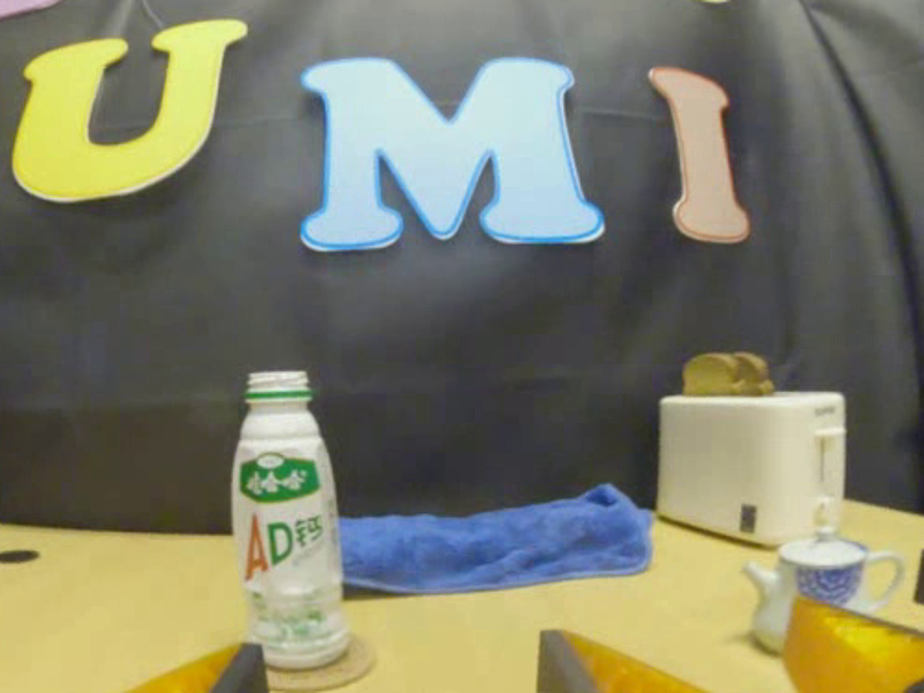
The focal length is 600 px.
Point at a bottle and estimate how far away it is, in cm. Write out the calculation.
Location: (283, 483)
Opposite edges: (234, 525), (337, 514)
Apparent size = √((337 - 234)² + (525 - 514)²) = 104 px
True size ≈ 6.3 cm
Distance from the camera = focal length × true size / apparent size = 600 × 6.3 / 104 = 36.3 cm
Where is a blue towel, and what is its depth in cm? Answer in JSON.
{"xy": [579, 538], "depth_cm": 54.3}
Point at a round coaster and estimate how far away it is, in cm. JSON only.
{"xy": [291, 680], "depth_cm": 33.3}
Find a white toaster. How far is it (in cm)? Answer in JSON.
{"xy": [751, 449], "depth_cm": 53.1}
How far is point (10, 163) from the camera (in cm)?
64.8
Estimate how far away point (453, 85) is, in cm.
69.2
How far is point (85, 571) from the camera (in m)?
0.543
